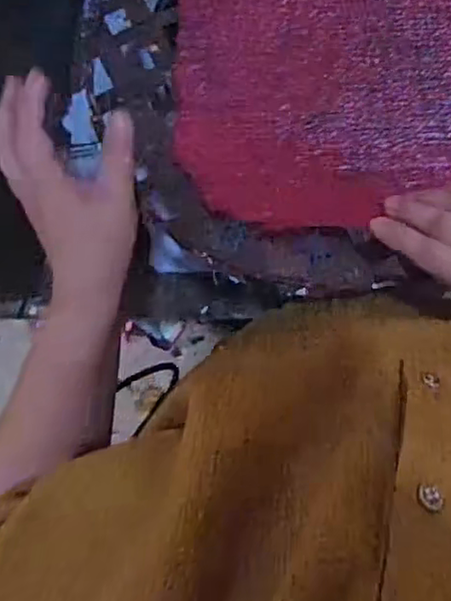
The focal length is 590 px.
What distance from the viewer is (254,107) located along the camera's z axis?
1.384ft

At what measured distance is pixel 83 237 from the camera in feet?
1.250

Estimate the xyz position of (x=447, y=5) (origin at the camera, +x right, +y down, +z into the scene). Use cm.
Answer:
(17.1, -22.9, 40.2)

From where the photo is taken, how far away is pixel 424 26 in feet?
1.335

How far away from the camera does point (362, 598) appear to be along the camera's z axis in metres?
0.245

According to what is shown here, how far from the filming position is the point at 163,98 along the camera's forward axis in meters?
0.443

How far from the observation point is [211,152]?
0.417 meters

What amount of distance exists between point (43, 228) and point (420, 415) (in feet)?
0.801

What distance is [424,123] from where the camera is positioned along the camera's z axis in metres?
0.402

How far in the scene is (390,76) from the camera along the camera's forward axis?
411 mm

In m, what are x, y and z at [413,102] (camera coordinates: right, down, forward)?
(0.140, -0.147, 0.406)

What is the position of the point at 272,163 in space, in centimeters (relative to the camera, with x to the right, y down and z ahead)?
(3.3, -9.9, 41.6)

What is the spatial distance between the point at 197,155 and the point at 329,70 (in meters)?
0.120

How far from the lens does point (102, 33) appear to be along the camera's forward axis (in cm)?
46.0
